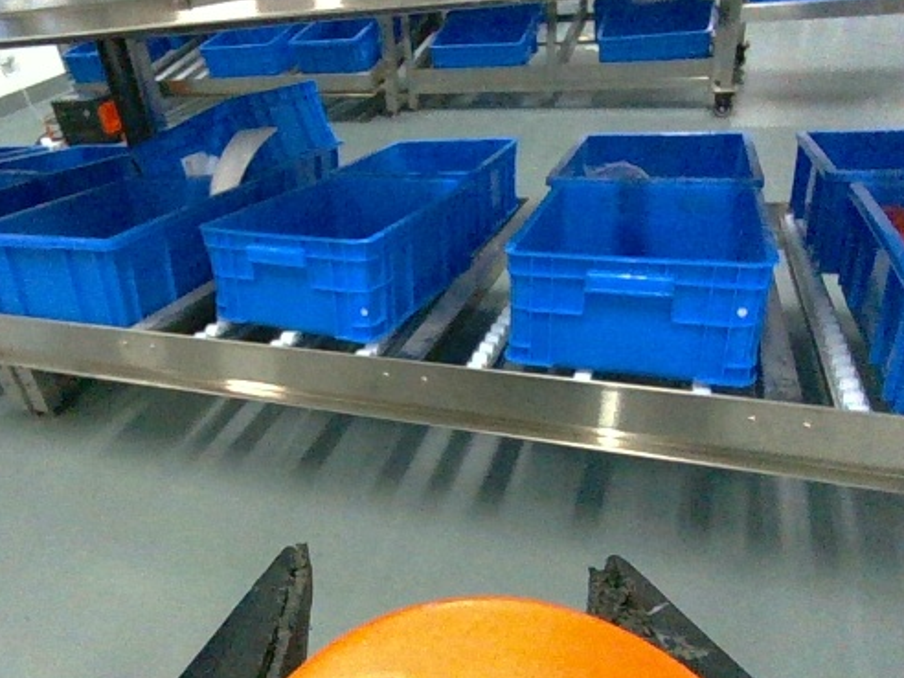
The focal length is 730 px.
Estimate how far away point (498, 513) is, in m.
1.350
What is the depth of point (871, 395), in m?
0.995
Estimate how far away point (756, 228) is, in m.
1.087
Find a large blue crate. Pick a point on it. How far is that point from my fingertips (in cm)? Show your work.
Where the fingertips would meet: pixel (423, 552), depth ≈ 10.1 cm
Large blue crate: pixel (340, 258), depth ≈ 112.6 cm
Forward = object depth - fingertip depth = 112.6 - 10.1 = 102.5 cm
Right of the fingertips ≈ -3.7 cm
Down from the fingertips ≈ -22.2 cm
Distance = √(forward² + right² + down²) = √(102.5² + (-3.7)² + (-22.2)²) = 104.9 cm
